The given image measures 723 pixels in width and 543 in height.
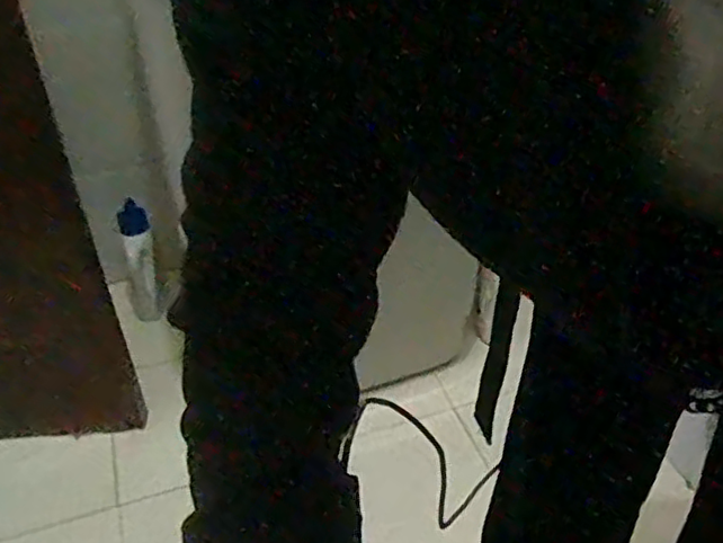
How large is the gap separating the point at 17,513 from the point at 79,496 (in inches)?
3.85

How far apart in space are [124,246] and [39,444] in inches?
15.91

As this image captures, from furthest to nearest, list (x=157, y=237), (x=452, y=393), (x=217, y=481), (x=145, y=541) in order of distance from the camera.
(x=157, y=237) → (x=452, y=393) → (x=145, y=541) → (x=217, y=481)

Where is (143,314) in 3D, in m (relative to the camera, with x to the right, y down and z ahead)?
(-0.452, 0.090, 1.448)

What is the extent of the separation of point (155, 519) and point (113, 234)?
550mm

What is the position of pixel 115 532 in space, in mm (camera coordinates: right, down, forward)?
(-410, 435, 1163)

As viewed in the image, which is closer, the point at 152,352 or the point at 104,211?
the point at 104,211

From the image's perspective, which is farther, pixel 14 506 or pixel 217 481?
pixel 14 506

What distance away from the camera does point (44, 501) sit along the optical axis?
3.866ft

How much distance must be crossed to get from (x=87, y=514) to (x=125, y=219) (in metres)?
0.562

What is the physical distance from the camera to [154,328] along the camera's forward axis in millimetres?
1488

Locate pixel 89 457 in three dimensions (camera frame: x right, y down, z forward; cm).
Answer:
(-48.5, 33.3, 124.5)

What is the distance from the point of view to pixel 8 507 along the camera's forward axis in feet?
3.826

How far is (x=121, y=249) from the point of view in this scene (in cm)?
138.8

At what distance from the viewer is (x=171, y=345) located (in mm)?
1528

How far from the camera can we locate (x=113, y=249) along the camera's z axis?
136.6 cm

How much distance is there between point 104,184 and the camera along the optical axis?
52.05 inches

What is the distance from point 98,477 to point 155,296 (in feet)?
1.301

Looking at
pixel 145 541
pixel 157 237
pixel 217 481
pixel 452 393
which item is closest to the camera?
pixel 217 481

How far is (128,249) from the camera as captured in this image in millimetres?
1405

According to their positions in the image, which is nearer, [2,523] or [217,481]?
[217,481]

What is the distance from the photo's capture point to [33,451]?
1.268 m
